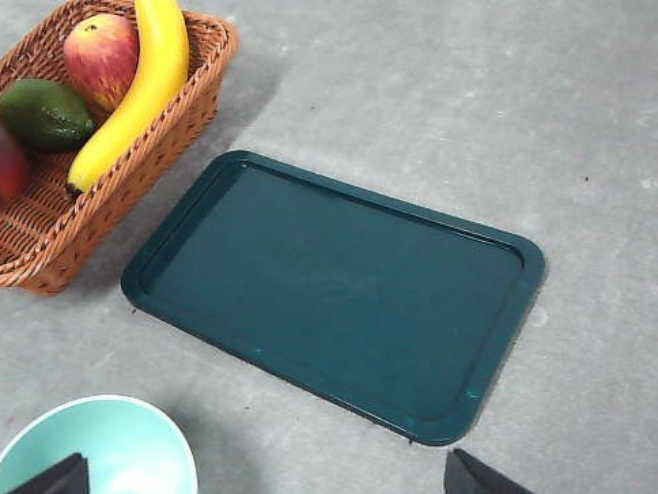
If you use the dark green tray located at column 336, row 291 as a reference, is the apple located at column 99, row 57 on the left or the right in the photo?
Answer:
Left.
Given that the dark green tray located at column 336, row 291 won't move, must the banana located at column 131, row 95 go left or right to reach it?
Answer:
Right.
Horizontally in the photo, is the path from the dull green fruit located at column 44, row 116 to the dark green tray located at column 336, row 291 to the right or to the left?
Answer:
Right.
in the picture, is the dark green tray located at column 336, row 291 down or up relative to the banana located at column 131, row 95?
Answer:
Down.
